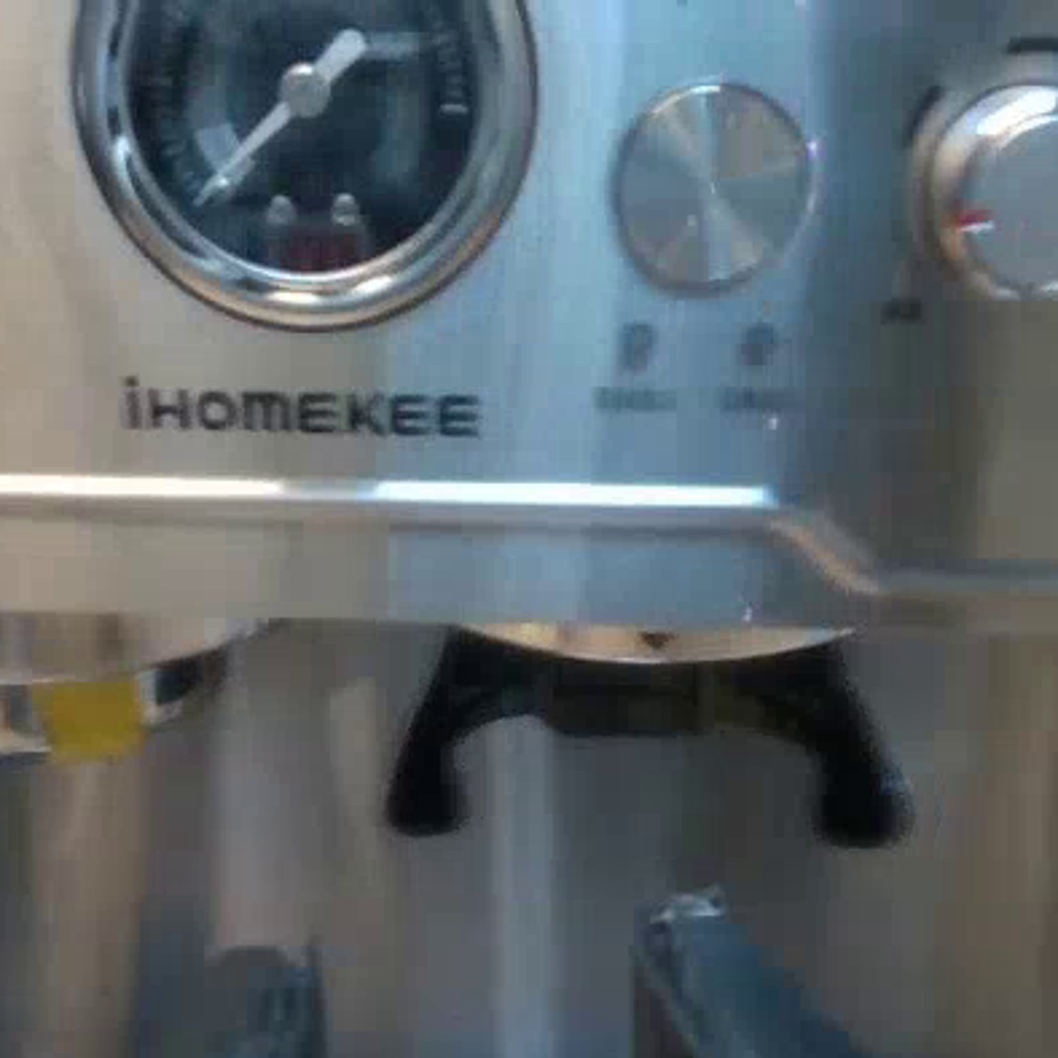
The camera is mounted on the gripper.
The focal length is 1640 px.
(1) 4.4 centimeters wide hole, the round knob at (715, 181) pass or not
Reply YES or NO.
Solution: YES
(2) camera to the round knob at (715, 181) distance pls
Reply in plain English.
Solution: Depth: 17.2 centimeters.
